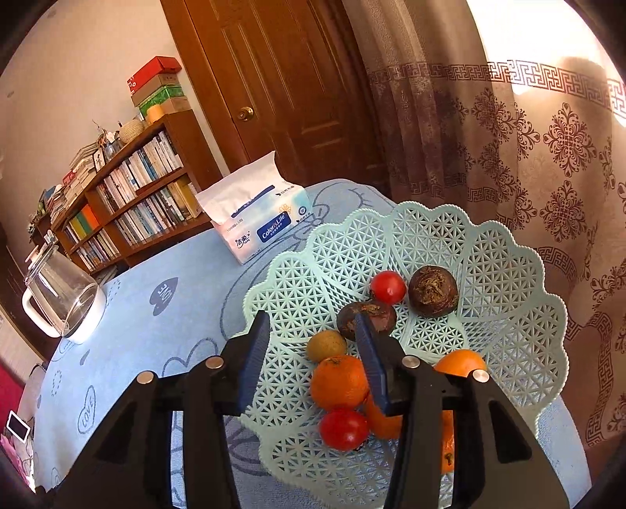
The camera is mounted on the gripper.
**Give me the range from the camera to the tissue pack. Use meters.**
0.304 m

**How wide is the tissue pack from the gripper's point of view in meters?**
0.118 m

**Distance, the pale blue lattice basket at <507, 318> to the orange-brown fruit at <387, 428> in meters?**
0.108 m

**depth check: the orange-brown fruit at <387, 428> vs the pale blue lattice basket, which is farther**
The pale blue lattice basket

